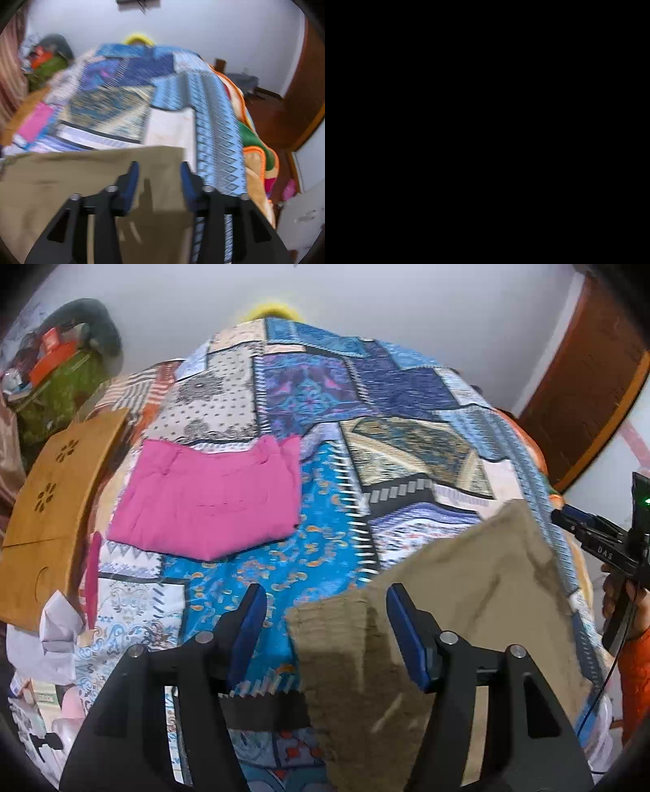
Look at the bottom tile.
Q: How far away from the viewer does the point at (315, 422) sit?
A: 13 inches
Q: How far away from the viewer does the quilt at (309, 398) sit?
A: 16 inches
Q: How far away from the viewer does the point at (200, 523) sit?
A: 11 inches
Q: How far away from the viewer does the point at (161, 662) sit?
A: 2 inches
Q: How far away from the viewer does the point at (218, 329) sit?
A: 35 inches
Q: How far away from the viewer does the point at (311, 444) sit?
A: 12 inches
